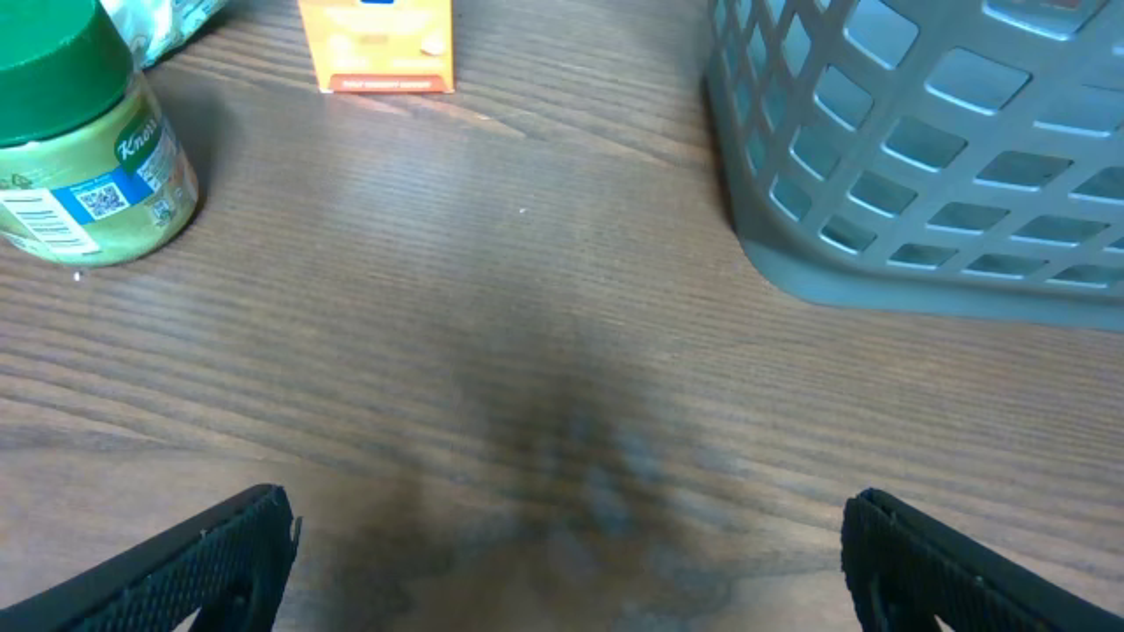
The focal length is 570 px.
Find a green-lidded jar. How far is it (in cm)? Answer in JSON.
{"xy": [99, 186], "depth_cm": 19.1}
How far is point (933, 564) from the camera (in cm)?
7.2
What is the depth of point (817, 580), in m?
0.192
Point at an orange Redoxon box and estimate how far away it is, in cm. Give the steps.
Location: (380, 41)
Edge pixels: (309, 46), (452, 46)
Span in pixels = 452 - 309 = 143 px
Physical span: about 6.6 cm
Depth = focal length * physical span / span in pixels = 570 * 6.6 / 143 = 26.3 cm
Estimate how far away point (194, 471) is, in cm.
18.2
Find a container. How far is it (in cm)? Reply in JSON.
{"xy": [919, 116], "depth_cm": 17.3}
